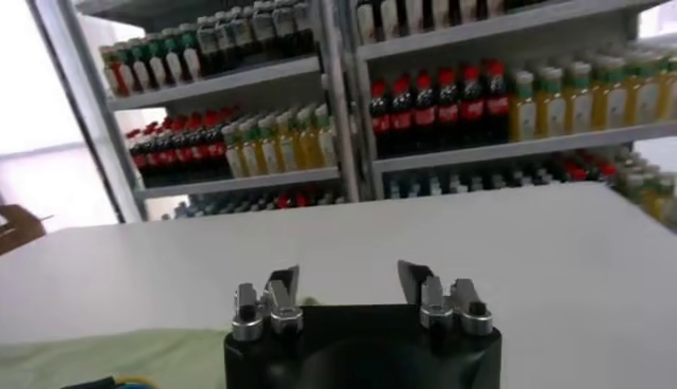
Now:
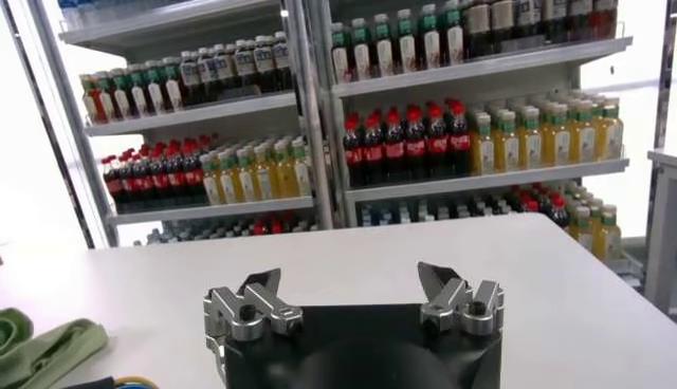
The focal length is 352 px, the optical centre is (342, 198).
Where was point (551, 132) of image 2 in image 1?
[603, 91]
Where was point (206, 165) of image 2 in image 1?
[228, 137]
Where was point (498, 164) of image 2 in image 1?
[540, 129]
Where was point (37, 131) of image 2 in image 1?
[66, 108]
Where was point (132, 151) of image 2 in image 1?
[156, 125]
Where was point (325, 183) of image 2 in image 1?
[350, 153]
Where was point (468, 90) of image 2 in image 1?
[507, 47]
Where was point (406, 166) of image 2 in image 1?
[437, 133]
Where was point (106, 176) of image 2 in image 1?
[131, 150]
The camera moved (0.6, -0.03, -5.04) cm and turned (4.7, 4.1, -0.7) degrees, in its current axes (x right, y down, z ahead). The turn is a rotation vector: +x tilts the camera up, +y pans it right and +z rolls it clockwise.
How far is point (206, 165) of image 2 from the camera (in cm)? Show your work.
Same point in image 1: (228, 137)
Lens distortion: small
With the camera's turn undone = (228, 137) rotated by (-4.7, -4.1, 0.7) degrees = (201, 164)
Shift in x = 201 - 206 = -5 px, too small to triangulate
Estimated depth ~ 130.2 cm
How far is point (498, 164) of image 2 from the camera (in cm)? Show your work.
Same point in image 1: (540, 129)
Lens distortion: small
With the camera's turn undone = (540, 129) rotated by (-4.7, -4.1, 0.7) degrees = (507, 163)
Shift in x = 507 - 498 = 9 px, too small to triangulate
Estimated depth ~ 113.5 cm
